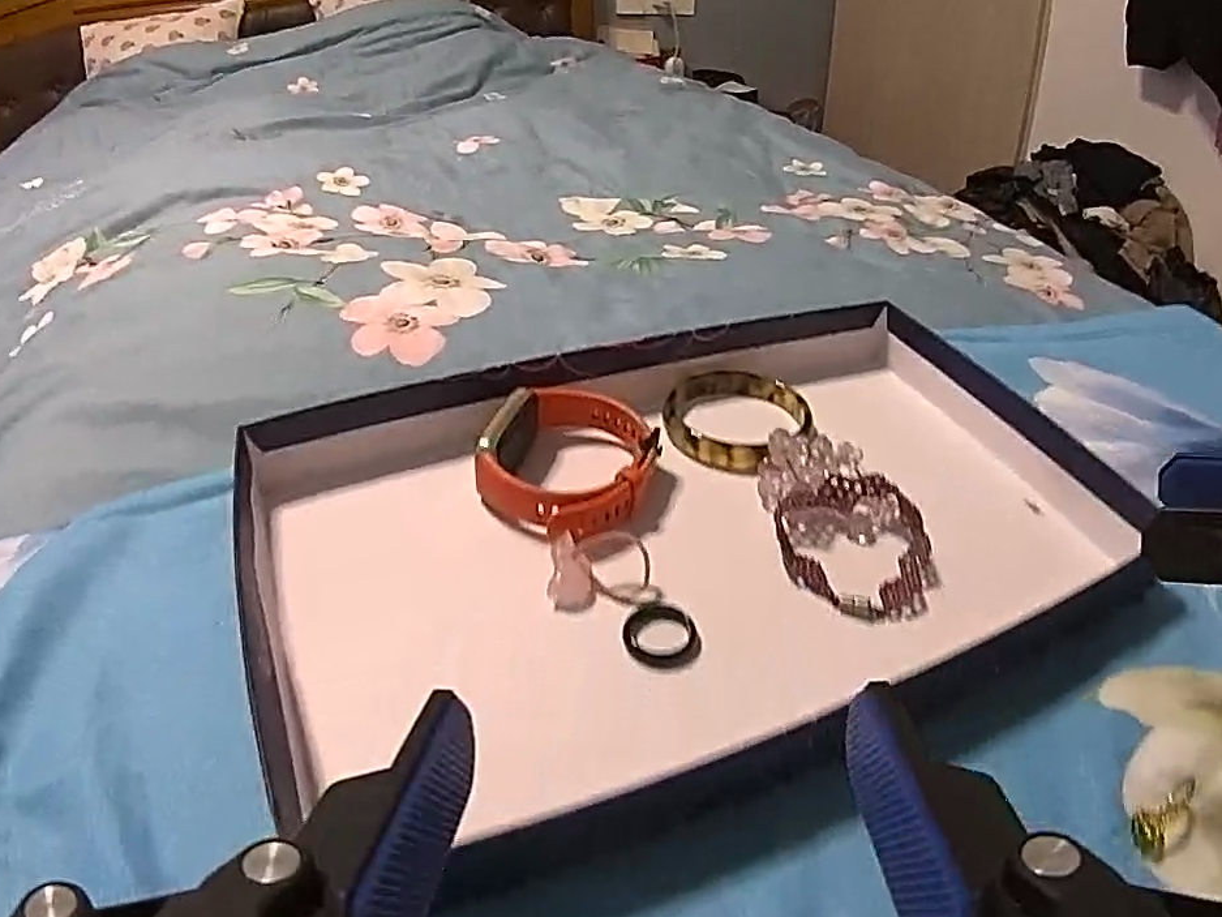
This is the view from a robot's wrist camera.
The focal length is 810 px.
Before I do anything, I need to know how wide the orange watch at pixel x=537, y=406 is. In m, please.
Approximately 0.060 metres

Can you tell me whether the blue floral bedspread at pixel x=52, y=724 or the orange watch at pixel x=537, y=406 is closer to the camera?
The blue floral bedspread

